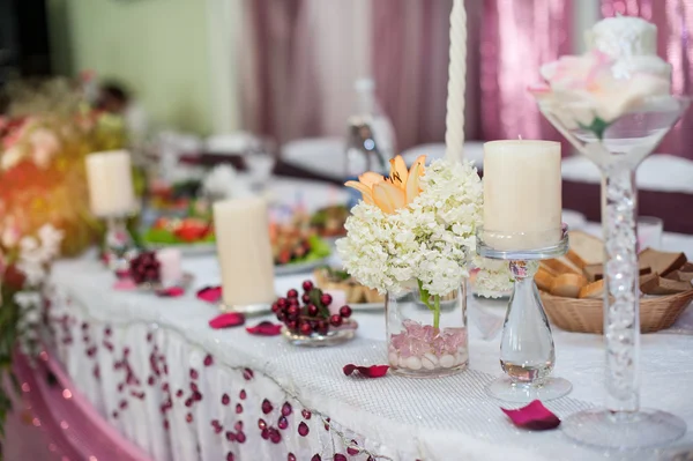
Between the clear glass candlestick at pixel (x=526, y=321) and the white candle at pixel (x=244, y=251), the physically larger object is the clear glass candlestick.
Checking the candle on glass stand at pixel (x=113, y=203) against the white candle at pixel (x=244, y=251), the farther from the camera turns out to be the candle on glass stand.
Physically, the candle on glass stand at pixel (x=113, y=203) is about 0.19 metres in length.
The longest measurement of the martini glass vase at pixel (x=619, y=266) is around 0.28 metres.
